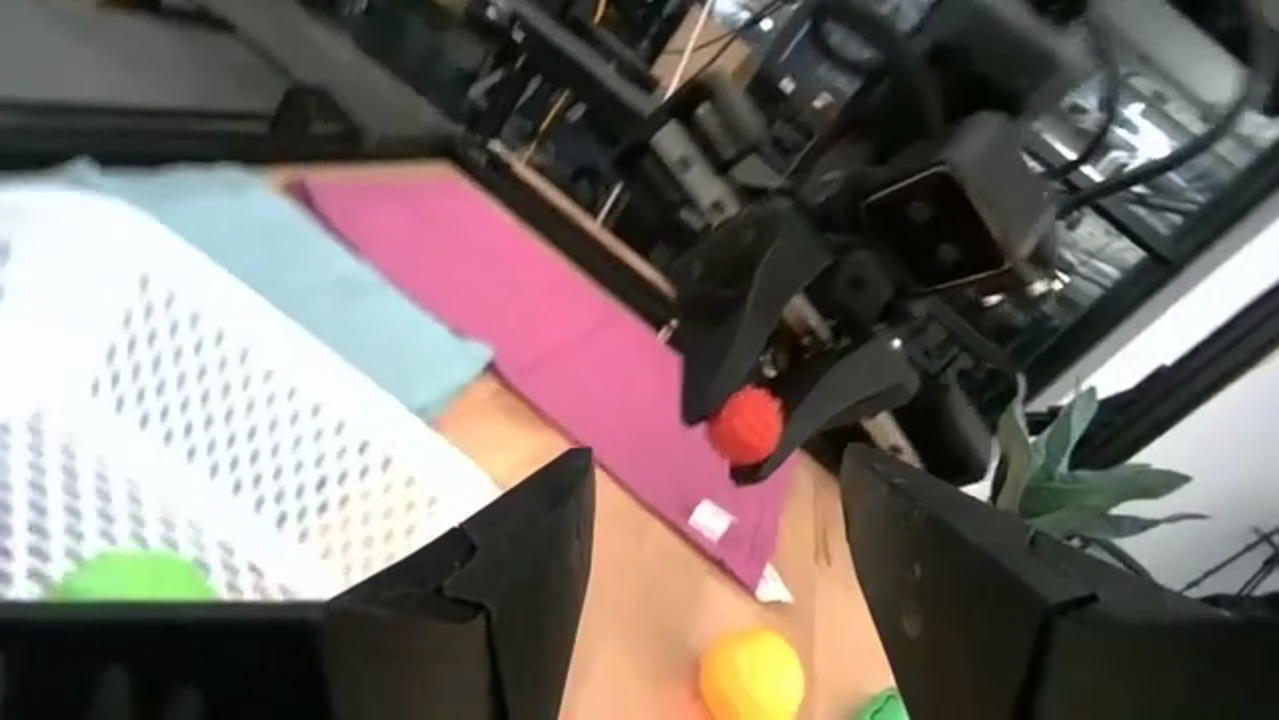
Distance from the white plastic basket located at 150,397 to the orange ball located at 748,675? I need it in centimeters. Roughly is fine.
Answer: roughly 30 cm
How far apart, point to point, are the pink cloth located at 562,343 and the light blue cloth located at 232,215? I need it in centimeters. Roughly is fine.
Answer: roughly 25 cm
